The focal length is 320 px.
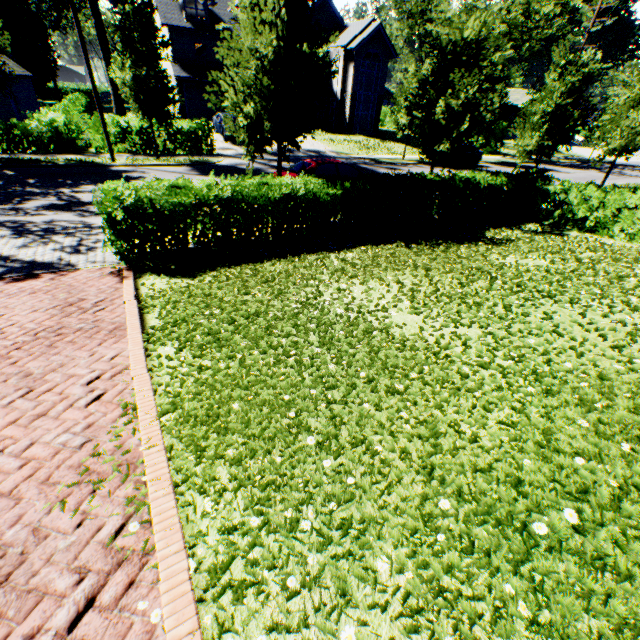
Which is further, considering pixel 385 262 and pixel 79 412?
pixel 385 262

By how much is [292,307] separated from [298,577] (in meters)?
4.07

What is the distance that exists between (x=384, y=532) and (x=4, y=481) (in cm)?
330

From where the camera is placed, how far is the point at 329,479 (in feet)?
9.02

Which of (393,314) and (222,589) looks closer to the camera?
(222,589)

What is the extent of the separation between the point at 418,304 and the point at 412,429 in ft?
10.3

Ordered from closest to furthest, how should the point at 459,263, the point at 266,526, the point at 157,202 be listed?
the point at 266,526 → the point at 157,202 → the point at 459,263

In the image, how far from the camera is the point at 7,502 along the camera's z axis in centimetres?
266

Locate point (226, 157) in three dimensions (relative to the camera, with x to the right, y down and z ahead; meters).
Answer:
(-6.14, -10.67, 21.02)

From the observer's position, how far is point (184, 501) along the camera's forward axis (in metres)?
2.65

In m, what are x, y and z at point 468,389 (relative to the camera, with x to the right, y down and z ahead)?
(1.78, 0.83, 3.83)

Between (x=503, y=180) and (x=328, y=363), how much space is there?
38.2 feet

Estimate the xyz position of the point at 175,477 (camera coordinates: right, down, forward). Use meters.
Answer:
(-1.31, 1.43, 2.90)

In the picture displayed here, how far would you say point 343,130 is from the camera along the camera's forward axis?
113 feet

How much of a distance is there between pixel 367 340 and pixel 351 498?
2580 millimetres

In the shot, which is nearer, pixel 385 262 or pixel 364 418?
pixel 364 418

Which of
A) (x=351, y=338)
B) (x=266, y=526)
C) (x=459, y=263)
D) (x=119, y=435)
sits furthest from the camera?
(x=459, y=263)

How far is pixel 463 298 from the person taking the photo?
6.19 meters

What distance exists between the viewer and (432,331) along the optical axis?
5.18m

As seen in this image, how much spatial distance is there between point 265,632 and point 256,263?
22.9 feet

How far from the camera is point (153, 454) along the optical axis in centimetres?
303

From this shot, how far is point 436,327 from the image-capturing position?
5.31 m

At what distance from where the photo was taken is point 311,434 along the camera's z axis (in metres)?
3.28
